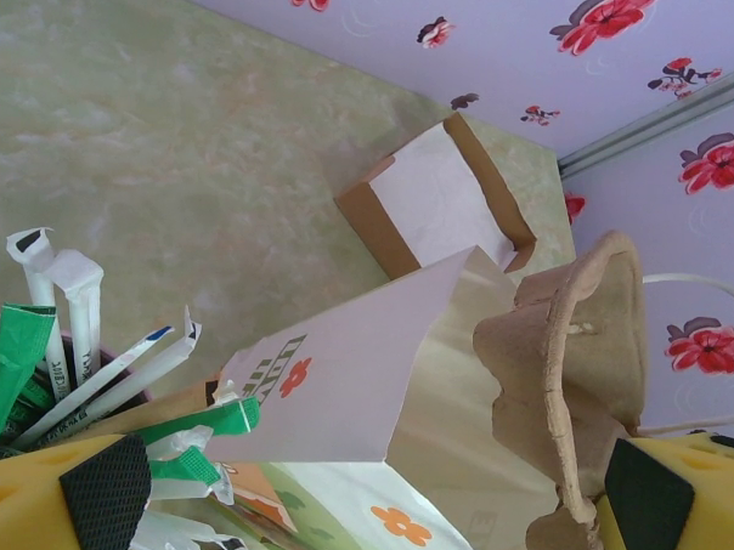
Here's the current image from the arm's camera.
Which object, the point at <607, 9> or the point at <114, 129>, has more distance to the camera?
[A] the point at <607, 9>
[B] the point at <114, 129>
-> [A]
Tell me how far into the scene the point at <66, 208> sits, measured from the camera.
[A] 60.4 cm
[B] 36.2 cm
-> [B]
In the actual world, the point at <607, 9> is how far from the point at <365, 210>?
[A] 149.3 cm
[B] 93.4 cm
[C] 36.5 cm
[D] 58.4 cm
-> [C]
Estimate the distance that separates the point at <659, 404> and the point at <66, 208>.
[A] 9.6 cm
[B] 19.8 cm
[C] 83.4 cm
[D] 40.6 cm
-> [C]
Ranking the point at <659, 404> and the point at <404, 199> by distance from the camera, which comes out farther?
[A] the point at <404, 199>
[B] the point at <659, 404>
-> [B]
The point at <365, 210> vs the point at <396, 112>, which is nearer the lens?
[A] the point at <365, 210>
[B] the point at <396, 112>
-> [A]
